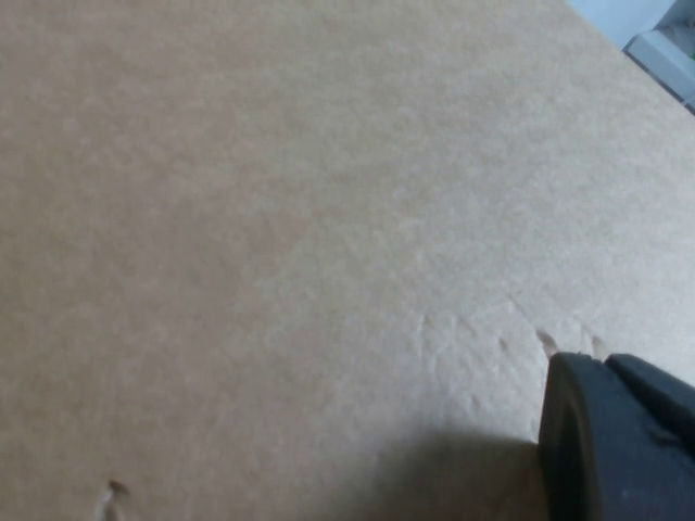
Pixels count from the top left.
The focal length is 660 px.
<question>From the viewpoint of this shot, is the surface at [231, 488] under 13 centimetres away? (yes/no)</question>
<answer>yes</answer>
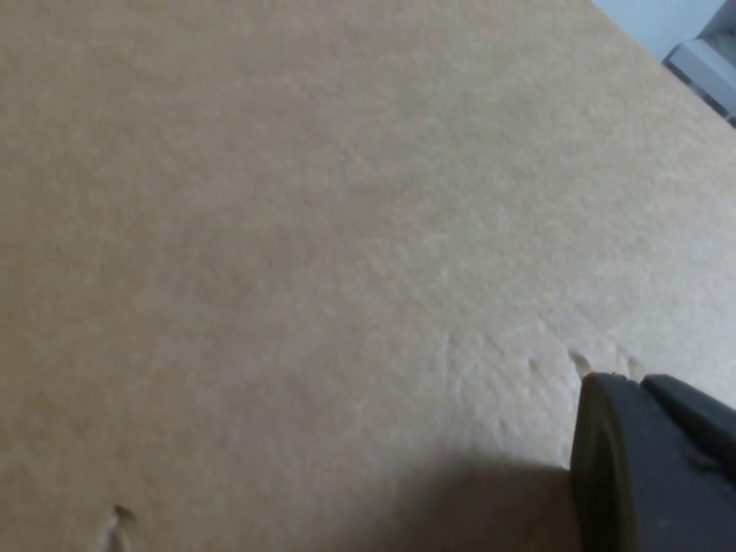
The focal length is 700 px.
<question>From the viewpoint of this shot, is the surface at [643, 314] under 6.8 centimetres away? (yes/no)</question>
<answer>no</answer>
